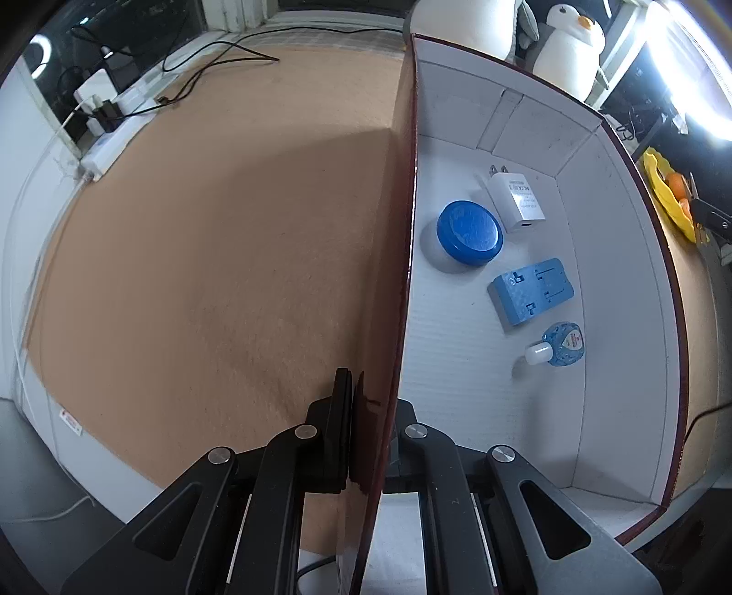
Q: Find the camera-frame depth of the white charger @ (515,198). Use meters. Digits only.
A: 0.184
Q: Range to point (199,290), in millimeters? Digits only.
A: 170
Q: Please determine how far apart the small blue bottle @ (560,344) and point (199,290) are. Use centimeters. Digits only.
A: 25.3
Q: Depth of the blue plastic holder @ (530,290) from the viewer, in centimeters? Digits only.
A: 17.8
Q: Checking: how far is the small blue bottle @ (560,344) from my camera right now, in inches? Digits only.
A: 6.3
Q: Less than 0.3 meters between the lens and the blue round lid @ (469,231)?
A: yes
